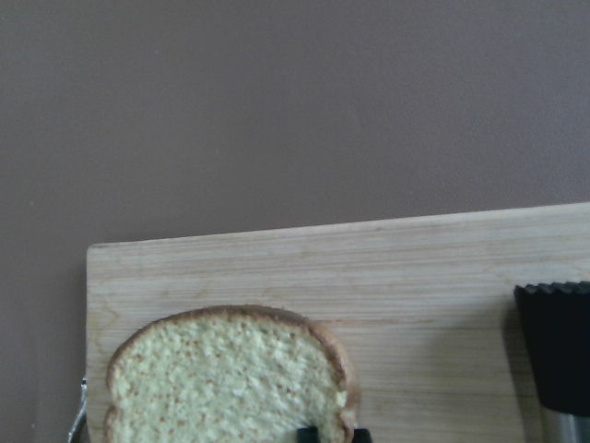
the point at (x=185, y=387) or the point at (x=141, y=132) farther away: the point at (x=141, y=132)
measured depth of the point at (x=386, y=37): 19.6 centimetres
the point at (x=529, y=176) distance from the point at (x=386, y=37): 8.8 centimetres
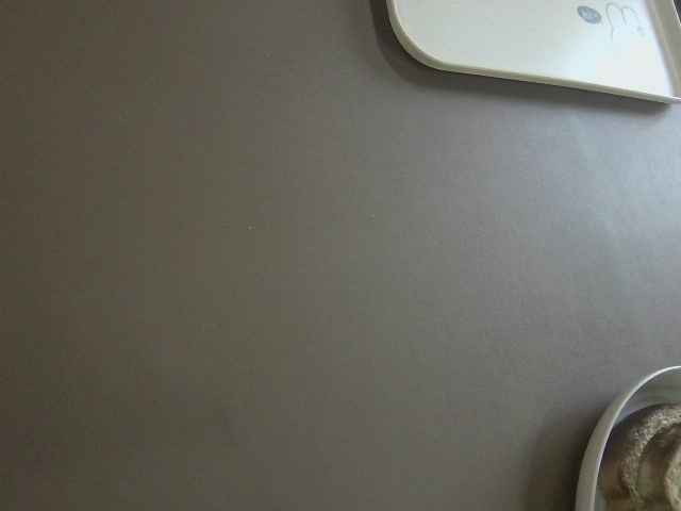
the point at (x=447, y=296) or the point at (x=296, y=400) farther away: the point at (x=447, y=296)
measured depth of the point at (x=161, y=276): 22.6 centimetres
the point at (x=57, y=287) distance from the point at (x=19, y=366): 3.4 centimetres
